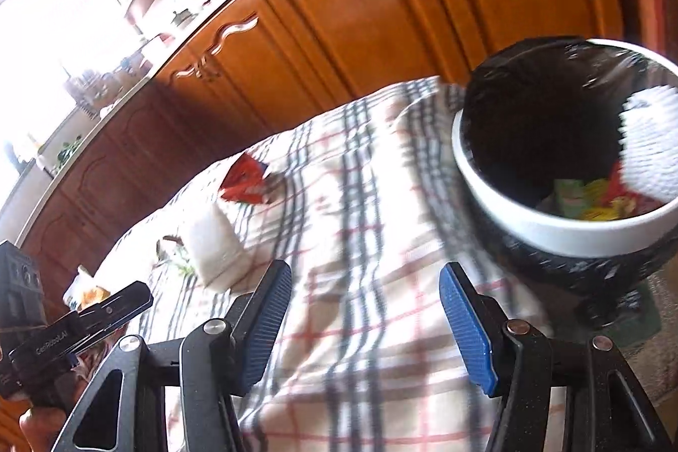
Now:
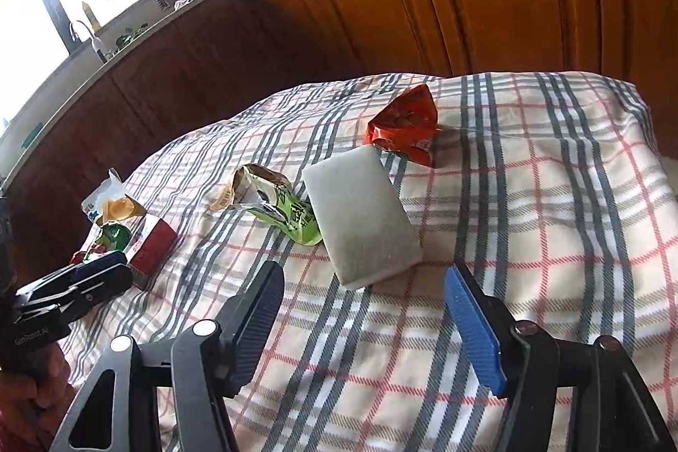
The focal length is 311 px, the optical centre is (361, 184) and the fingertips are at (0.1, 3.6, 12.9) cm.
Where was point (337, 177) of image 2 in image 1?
[197, 226]
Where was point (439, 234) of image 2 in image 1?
[265, 246]
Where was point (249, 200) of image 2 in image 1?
[166, 259]
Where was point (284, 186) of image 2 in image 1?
[180, 242]
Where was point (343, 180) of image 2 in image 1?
[199, 227]
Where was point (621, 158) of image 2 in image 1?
[383, 149]
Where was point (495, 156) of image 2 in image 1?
[300, 183]
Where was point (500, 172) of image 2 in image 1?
[303, 193]
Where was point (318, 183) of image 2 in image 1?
[188, 233]
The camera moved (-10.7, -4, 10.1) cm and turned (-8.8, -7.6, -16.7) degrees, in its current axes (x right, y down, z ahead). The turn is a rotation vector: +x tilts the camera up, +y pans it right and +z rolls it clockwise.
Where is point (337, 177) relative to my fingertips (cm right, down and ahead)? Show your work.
Match in image 1: (197, 226)
Lens distortion: too large to triangulate
Depth by eye ≈ 18.8 cm
Right of the camera = (x − centre x) × depth ÷ focal length = (337 − 361) × 18.8 ÷ 311 = -1.5 cm
Down from the camera = (y − centre y) × depth ÷ focal length = (177 − 184) × 18.8 ÷ 311 = -0.4 cm
Offset = (right, down, depth) − fingertips = (-1.5, -0.4, 18.8) − (0.1, 3.6, 12.9) = (-1.6, -4.0, 5.9) cm
Would the fingertips close on that exact spot? no
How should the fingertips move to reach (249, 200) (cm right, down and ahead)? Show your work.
Match in image 1: (166, 259)
Lens distortion: large, but it mostly cancels out here
Corrected for the turn = (166, 259) rotated by (8.8, 7.6, 16.7) degrees = (215, 159)
Parallax in y = 159 − 200 = -41 px
Pixels from centre = 159 − 184 = -25 px
Depth = (focal length × move down − pixels from centre × move ahead) ÷ parallax = (311 × (-4) − (-25) × 10.1) ÷ (-41) = (-1244 − (-252.5)) ÷ (-41) = -991.5 ÷ (-41) = 24.2 cm
Right of the camera ≈ -9.2 cm
Down from the camera ≈ 1.3 cm
Offset = (right, down, depth) − fingertips = (-9.2, 1.3, 24.2) − (0.1, 3.6, 12.9) = (-9.3, -2.3, 11.3) cm
Would the fingertips close on that exact spot? no
